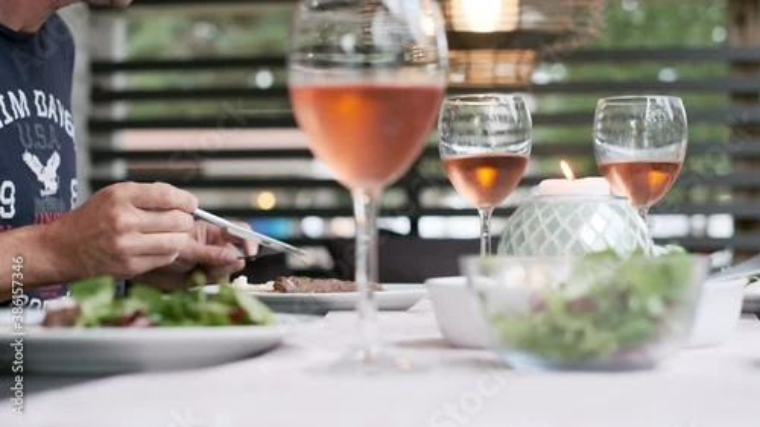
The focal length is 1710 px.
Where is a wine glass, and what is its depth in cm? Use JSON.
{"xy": [485, 149], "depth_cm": 183.8}
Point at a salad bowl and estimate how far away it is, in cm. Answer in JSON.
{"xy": [587, 309], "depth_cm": 124.8}
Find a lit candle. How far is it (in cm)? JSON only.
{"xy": [573, 186], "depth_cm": 162.5}
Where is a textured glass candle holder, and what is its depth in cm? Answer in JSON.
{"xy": [575, 227], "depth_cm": 160.3}
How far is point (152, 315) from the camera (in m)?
1.380
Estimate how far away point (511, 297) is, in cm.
126.5
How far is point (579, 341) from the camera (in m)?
1.264
